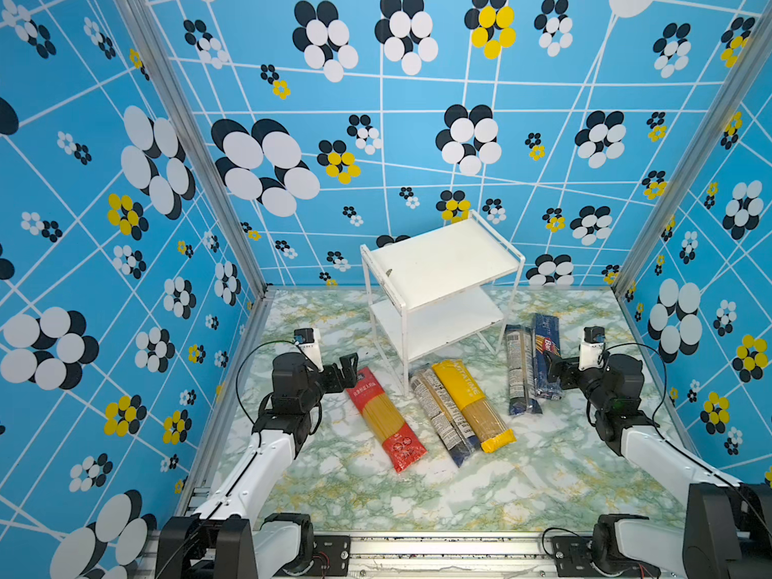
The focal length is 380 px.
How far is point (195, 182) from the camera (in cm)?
91.8
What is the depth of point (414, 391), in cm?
97.1
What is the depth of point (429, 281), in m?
0.778
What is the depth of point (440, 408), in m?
0.923
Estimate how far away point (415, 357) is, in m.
0.869
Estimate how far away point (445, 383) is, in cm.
98.2
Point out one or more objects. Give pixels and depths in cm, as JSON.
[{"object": "clear blue spaghetti bag", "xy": [432, 396], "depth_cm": 94.2}, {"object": "white metal two-tier shelf", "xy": [431, 289], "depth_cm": 76.6}, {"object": "clear dark spaghetti bag", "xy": [520, 398], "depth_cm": 93.8}]
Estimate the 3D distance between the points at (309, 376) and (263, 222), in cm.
56.1
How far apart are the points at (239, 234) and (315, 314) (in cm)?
31.2
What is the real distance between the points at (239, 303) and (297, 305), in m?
0.170
